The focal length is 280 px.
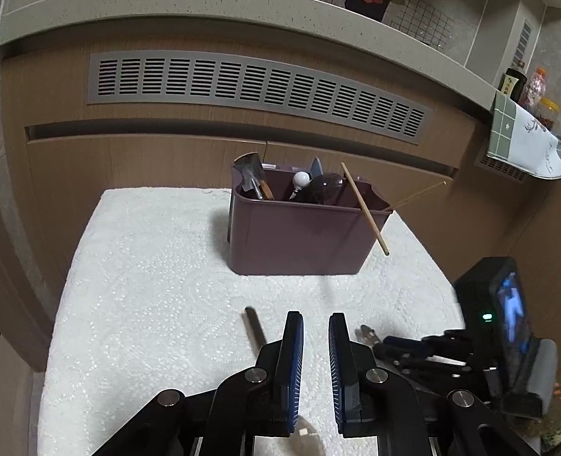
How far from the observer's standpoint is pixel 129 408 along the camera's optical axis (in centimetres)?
17.6

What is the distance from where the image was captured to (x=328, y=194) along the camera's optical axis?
325 mm

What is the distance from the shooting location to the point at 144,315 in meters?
0.254

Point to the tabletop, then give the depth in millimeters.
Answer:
[138,283], 283 millimeters

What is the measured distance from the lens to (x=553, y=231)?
0.555 meters

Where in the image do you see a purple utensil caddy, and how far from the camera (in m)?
[299,237], 0.309 m

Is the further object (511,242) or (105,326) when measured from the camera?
(511,242)

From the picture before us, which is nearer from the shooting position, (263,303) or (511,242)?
(263,303)

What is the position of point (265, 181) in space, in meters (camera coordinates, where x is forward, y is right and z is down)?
(0.332, -0.019, -0.055)

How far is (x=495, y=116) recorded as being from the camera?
422mm

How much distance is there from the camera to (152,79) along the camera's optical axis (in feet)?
1.109

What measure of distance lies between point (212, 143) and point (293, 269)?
0.778 feet

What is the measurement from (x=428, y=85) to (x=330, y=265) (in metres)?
0.374

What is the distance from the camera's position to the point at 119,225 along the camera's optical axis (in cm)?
35.0

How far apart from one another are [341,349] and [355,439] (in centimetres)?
17.9

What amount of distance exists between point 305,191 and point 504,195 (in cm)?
67.9

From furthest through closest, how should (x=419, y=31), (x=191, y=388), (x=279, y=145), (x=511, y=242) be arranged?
1. (x=419, y=31)
2. (x=511, y=242)
3. (x=279, y=145)
4. (x=191, y=388)

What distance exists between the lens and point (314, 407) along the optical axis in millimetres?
212

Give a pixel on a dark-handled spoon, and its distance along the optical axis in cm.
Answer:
(311, 442), 18.4 cm

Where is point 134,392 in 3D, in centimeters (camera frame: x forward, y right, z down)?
(18.9, -13.0, 13.6)
